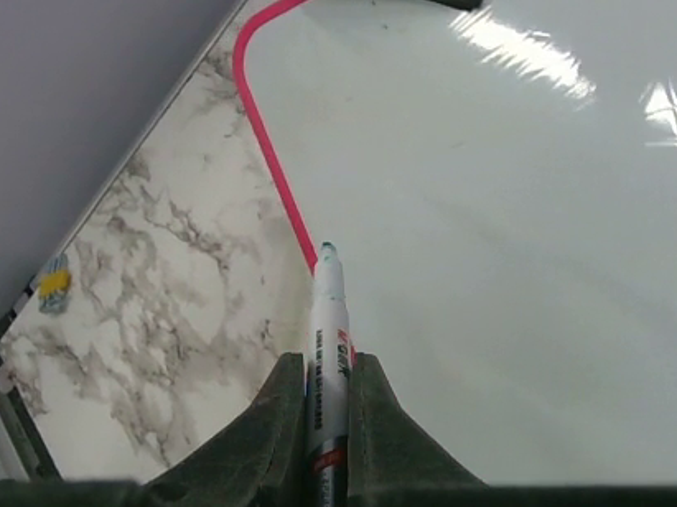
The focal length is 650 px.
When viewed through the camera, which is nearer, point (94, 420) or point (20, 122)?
point (94, 420)

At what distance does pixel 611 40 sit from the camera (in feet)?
0.84

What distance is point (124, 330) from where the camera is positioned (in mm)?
547

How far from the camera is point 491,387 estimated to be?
30.3cm

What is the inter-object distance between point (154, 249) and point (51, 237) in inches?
7.08

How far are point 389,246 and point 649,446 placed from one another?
14.9 cm

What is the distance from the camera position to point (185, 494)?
0.246 ft

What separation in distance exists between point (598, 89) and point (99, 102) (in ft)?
1.64

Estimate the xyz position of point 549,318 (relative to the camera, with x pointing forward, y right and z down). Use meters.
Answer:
(0.286, 0.095, 0.029)

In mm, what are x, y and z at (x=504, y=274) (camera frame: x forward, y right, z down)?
(290, 75, 9)

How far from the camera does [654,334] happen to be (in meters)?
0.27

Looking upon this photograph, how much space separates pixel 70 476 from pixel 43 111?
0.33m

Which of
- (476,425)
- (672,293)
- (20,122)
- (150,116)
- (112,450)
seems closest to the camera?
(672,293)

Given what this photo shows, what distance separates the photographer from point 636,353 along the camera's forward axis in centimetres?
27.4

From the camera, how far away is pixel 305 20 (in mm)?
305

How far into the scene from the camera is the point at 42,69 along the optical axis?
579 mm

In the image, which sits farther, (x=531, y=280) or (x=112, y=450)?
(x=112, y=450)

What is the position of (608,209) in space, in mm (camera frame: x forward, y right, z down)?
(268, 113, -18)

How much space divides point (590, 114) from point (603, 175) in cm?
2.6

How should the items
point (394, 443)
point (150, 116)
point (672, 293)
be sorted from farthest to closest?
point (150, 116), point (672, 293), point (394, 443)

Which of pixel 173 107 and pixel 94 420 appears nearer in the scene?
pixel 94 420

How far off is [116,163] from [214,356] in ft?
0.93

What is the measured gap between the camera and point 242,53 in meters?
0.32
